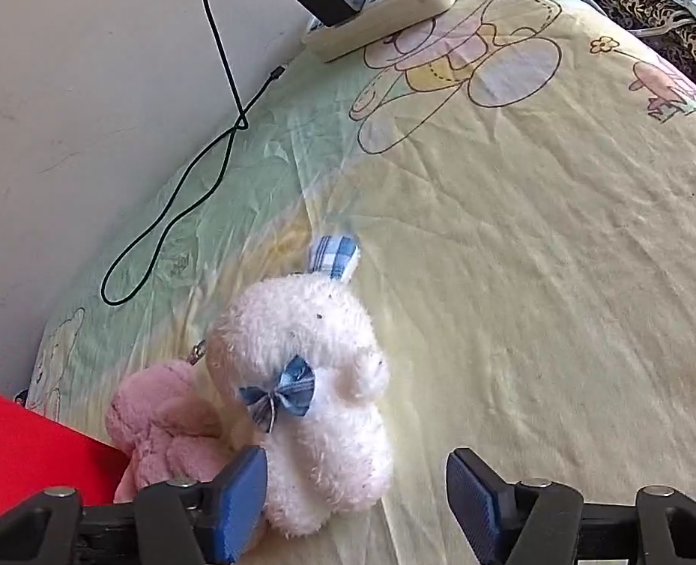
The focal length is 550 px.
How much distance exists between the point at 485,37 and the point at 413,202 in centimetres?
14.6

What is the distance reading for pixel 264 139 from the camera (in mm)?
515

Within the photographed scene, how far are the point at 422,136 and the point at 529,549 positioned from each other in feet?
1.008

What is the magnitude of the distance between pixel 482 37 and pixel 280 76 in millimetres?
280

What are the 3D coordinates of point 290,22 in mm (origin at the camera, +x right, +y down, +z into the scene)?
(-63, -283, 559)

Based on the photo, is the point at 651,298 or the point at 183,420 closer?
the point at 651,298

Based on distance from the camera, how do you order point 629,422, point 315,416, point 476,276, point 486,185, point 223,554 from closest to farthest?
point 223,554
point 629,422
point 315,416
point 476,276
point 486,185

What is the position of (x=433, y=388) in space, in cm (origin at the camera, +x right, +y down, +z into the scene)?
(3.8, 4.7, 24.2)

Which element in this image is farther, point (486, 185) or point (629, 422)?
point (486, 185)

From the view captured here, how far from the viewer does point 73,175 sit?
63.4cm

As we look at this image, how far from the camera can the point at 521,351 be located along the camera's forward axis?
22.1cm

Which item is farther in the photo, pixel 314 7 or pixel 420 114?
pixel 314 7

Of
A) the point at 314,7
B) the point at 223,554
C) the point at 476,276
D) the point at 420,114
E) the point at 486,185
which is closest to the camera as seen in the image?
the point at 223,554

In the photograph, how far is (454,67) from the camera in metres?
0.363

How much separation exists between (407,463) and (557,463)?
0.069 meters

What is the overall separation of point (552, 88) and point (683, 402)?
0.635ft

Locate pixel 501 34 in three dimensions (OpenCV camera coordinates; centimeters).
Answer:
(10.4, -17.1, 34.6)

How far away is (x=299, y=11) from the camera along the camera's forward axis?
55.2 centimetres

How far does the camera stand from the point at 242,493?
0.349 ft

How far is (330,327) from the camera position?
9.44 inches

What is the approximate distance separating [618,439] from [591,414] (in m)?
0.015

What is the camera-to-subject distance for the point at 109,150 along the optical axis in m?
0.624

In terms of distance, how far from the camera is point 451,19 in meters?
0.400
